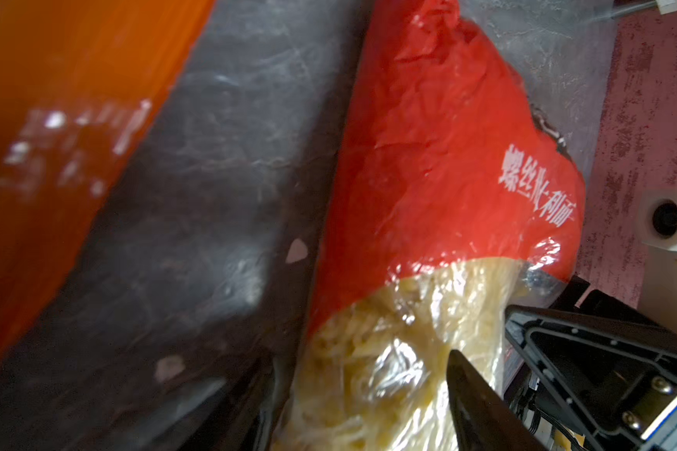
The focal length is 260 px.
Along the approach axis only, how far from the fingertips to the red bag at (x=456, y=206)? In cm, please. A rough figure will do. 2 centimetres
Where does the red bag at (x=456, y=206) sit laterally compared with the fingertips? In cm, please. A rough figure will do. 3 centimetres to the right
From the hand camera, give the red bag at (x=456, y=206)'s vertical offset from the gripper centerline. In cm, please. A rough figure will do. 5 centimetres up
